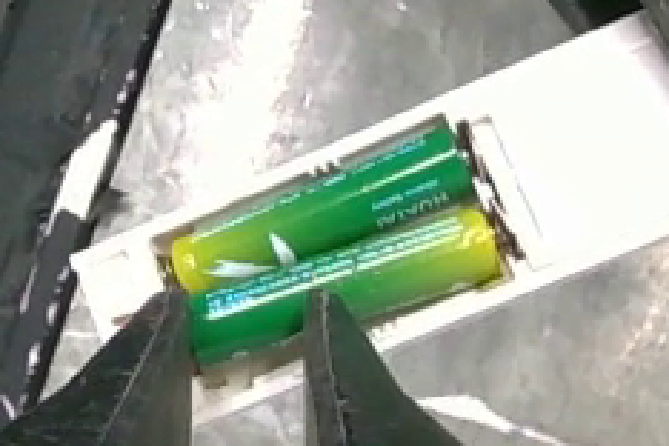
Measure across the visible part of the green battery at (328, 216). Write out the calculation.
Actual size: about 4.1 cm
Opposite edges: (177, 281), (467, 158)
Size in the image = sqrt((467 - 177)^2 + (281 - 158)^2) = 315 px
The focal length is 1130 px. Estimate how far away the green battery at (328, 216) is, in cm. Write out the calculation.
Distance = focal length * actual size / size in the image = 1130 * 4.1 / 315 = 14.7 cm
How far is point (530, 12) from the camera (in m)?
0.328
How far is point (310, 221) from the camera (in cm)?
14.6
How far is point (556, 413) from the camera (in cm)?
30.3
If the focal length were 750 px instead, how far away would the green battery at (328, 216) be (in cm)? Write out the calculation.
Distance = focal length * actual size / size in the image = 750 * 4.1 / 315 = 9.8 cm
